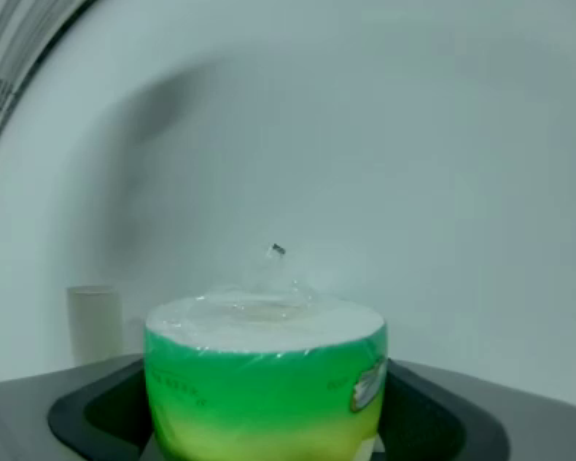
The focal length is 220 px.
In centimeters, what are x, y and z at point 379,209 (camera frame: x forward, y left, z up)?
(12.9, -5.6, 1.3)

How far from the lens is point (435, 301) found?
0.372 ft

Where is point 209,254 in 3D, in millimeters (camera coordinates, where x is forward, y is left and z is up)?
(152, 57, -17)

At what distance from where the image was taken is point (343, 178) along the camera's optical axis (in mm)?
138

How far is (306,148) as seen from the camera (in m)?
0.146

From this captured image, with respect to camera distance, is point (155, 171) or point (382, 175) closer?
point (382, 175)

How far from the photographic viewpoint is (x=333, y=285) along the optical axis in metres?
0.129

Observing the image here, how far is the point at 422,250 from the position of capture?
0.120 m

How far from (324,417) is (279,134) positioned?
16.1cm

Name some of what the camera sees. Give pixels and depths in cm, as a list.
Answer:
- new roll [267, 407]: 4.7 cm

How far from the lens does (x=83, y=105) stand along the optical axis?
0.749 feet

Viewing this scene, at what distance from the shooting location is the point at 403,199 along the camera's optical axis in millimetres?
127

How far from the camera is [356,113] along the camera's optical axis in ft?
0.466

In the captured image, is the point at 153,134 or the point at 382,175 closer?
the point at 382,175

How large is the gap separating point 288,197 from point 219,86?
0.129 meters

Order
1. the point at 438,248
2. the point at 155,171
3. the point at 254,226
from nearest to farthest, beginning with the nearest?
the point at 438,248 → the point at 254,226 → the point at 155,171

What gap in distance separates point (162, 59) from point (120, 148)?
0.127m
